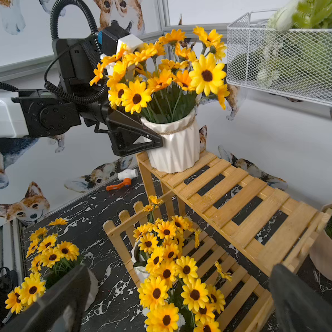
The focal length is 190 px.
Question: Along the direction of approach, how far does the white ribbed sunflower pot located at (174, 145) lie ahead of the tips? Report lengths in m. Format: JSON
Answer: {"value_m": 0.194}

